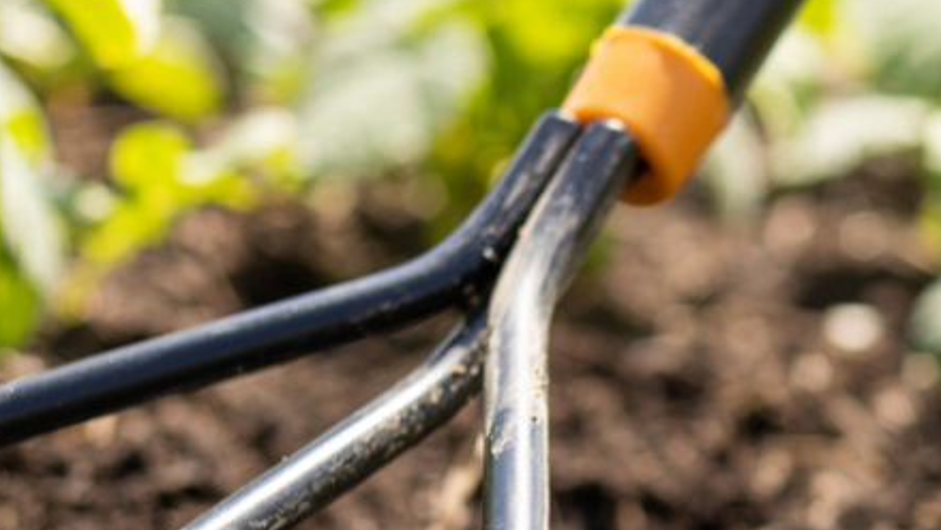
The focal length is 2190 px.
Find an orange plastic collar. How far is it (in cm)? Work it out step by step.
Position in the image: (652, 104)
Opposite edges: (609, 31), (693, 170)
Apparent span = sqrt((693 - 609)^2 + (170 - 31)^2) = 162 px
Real span ≈ 3.2 cm
Depth = focal length * real span / apparent span = 2190 * 3.2 / 162 = 43.3 cm
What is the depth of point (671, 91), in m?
0.44
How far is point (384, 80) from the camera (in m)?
0.66
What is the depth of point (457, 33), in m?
0.68
